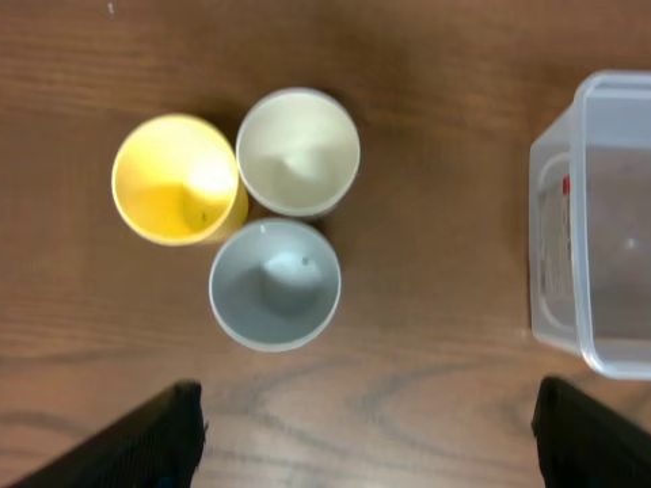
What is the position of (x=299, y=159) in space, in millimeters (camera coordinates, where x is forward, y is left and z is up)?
(344, 20, 66)

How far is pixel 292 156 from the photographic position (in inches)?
13.38

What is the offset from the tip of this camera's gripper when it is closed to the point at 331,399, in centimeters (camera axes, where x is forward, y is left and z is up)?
(23.8, 0.2, -8.3)

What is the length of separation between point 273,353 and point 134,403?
0.108 m

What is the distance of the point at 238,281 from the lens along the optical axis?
32.5 cm

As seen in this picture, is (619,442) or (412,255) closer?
(619,442)

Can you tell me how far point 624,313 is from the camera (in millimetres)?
334

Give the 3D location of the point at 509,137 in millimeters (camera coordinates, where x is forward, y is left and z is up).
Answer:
(353, -152, 88)

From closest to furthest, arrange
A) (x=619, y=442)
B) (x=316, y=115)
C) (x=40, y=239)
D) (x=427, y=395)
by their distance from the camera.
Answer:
1. (x=619, y=442)
2. (x=316, y=115)
3. (x=427, y=395)
4. (x=40, y=239)

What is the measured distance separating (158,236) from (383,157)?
180mm

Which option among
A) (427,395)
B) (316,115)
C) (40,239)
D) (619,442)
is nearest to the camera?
(619,442)

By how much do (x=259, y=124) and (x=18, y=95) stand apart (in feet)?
0.730

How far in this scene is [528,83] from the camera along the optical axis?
358 millimetres

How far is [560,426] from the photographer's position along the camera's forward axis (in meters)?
0.079

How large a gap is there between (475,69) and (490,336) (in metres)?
0.221

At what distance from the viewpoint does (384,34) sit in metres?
0.366

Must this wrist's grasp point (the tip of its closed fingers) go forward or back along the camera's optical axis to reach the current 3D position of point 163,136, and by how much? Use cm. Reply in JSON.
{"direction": "forward", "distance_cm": 18.9}

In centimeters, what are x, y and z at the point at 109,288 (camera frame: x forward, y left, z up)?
(34.7, 16.4, -3.3)

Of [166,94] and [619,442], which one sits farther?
[166,94]

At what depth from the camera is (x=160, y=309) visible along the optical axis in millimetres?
345

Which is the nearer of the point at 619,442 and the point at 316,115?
the point at 619,442

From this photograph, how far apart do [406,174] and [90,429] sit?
30.6 cm

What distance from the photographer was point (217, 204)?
0.351 m

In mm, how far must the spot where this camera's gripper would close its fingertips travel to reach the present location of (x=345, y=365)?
248

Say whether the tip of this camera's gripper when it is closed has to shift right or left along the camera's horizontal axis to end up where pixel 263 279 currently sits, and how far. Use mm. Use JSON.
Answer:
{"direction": "left", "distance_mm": 53}

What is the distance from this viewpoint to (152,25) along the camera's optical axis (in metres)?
0.371

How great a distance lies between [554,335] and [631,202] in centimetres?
14.9
